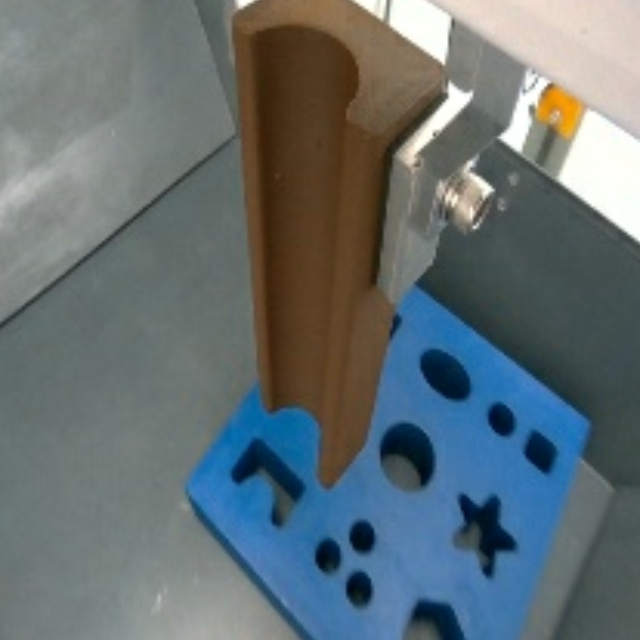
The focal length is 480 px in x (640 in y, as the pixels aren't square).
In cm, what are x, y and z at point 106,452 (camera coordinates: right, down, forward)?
(-18.5, 8.6, 41.7)

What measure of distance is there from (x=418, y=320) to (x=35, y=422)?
34.7 cm

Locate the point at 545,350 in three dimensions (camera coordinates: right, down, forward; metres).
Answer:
(0.197, 0.020, 0.424)

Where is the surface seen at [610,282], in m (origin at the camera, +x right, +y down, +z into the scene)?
(0.221, -0.021, 0.368)

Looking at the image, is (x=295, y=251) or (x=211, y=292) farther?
(x=211, y=292)

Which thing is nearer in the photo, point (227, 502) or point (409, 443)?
point (227, 502)

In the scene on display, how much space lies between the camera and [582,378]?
0.410 meters

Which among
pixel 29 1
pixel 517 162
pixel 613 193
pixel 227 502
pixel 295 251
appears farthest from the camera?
pixel 613 193

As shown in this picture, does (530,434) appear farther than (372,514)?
Yes

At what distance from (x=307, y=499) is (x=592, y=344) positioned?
0.248 m

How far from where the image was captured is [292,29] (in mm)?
123

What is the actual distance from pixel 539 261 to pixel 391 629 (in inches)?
9.63

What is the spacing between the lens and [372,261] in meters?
0.134

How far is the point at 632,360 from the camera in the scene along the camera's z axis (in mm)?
376

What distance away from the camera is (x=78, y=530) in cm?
38.9

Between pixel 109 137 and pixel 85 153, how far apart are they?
0.029 metres

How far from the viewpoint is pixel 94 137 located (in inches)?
19.77

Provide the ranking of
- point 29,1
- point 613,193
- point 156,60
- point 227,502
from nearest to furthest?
point 227,502 < point 29,1 < point 156,60 < point 613,193

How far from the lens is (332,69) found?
4.95 inches

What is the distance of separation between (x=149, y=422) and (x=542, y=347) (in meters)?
0.350

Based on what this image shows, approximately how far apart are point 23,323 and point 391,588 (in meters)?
0.391

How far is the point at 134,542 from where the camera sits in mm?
387

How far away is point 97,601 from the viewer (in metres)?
0.368
